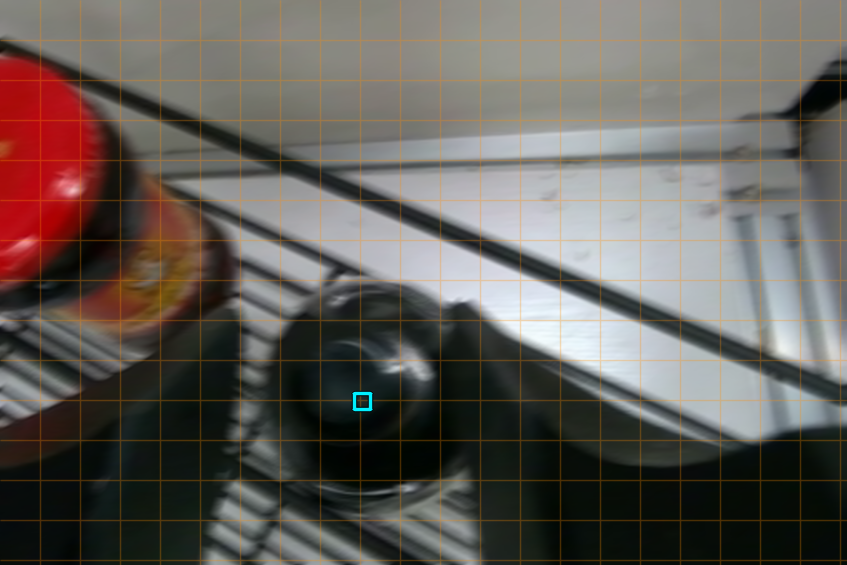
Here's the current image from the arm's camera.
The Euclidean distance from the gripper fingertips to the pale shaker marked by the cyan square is 1.9 cm.
